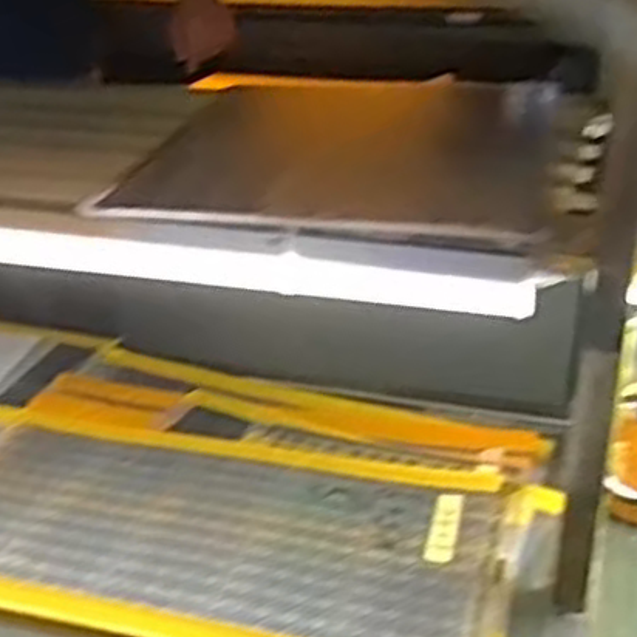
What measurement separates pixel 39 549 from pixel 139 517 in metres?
0.09

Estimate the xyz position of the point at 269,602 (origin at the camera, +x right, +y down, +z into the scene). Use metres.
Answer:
(-0.039, 0.226, 0.820)

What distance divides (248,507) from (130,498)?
0.11 meters

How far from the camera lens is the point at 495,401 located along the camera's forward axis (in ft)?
3.68

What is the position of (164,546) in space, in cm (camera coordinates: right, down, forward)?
(-13.1, 19.3, 87.3)

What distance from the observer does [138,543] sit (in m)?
0.88

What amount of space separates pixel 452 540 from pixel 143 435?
1.107 feet

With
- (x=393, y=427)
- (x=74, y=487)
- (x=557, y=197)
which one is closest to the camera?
(x=557, y=197)

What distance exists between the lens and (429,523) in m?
0.91

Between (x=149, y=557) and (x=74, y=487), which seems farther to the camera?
(x=74, y=487)

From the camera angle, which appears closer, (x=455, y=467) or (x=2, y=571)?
(x=2, y=571)

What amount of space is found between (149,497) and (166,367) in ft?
0.91

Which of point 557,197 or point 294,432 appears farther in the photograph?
point 294,432

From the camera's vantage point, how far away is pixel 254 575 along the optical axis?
2.749ft

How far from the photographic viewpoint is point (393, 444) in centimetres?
104.7

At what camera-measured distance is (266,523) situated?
0.91m

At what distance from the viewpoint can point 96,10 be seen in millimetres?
1820

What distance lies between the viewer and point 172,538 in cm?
88.5

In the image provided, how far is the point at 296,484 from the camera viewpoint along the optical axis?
0.95m

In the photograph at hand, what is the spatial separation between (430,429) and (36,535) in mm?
406

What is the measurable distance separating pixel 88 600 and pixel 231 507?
0.16 m

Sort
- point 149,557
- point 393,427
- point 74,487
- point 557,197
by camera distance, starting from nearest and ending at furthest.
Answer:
point 557,197
point 149,557
point 74,487
point 393,427

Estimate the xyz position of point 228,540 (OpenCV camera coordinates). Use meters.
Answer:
(-0.077, 0.189, 0.881)
